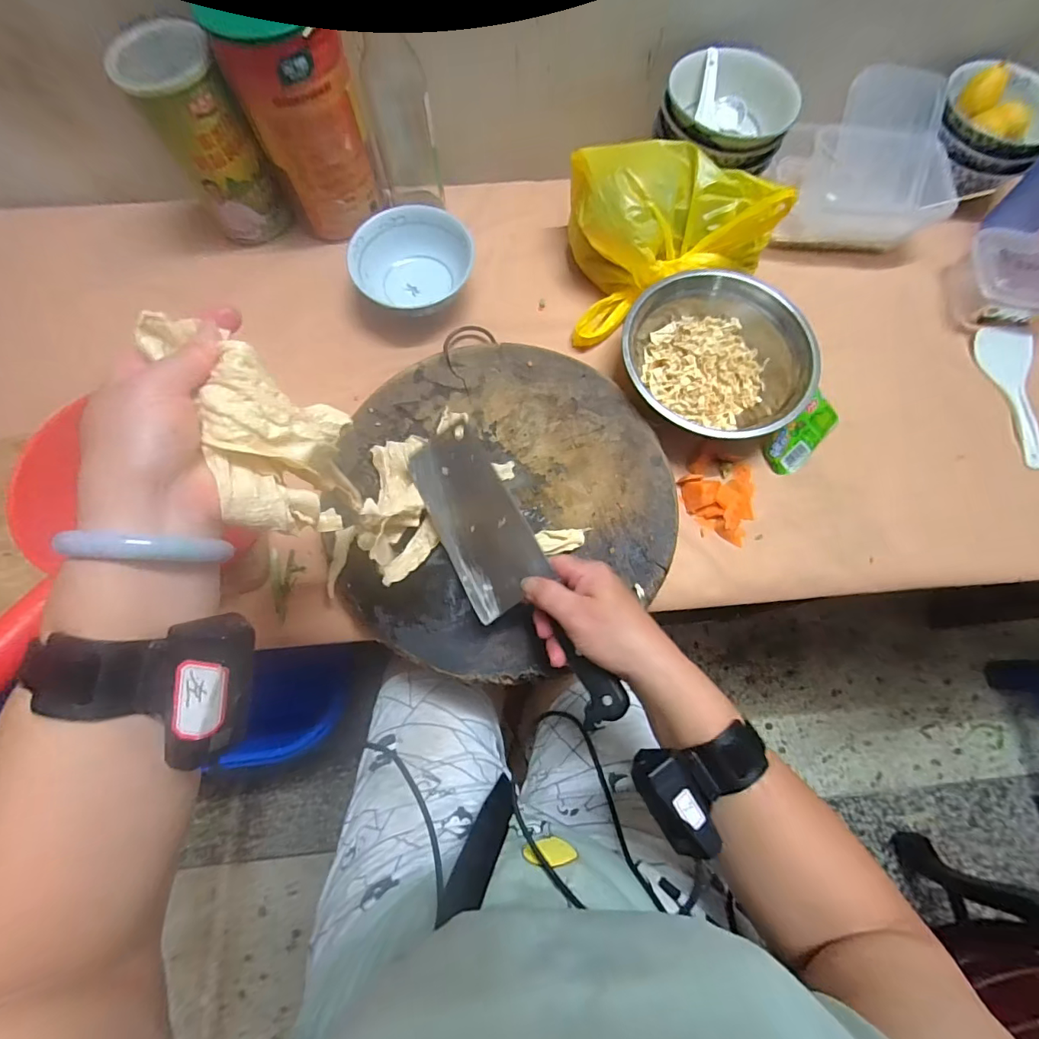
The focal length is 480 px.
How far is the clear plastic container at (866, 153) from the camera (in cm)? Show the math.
Edge pixels: (765, 173), (952, 173)
Physical size ≈ 23.4 cm
Size in pixels = 952 − 765 = 187 px
Distance = focal length × physical size / size in pixels = 480 × 23.4 / 187 = 60.1 cm
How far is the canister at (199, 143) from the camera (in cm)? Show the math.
Edge pixels: (131, 25), (285, 230)
Physical size ≈ 30.0 cm
Size in pixels = √((285 − 131)² + (230 − 25)²) = 256 px
Distance = focal length × physical size / size in pixels = 480 × 30.0 / 256 = 56.2 cm
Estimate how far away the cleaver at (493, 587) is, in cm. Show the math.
Edge pixels: (428, 441), (595, 728)
Physical size ≈ 29.5 cm
Size in pixels = √((595 − 428)² + (728 − 441)²) = 332 px
Distance = focal length × physical size / size in pixels = 480 × 29.5 / 332 = 42.7 cm
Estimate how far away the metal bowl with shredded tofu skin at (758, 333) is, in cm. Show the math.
Edge pixels: (621, 355), (821, 355)
Physical size ≈ 22.7 cm
Size in pixels = 821 − 621 = 200 px
Distance = focal length × physical size / size in pixels = 480 × 22.7 / 200 = 54.5 cm
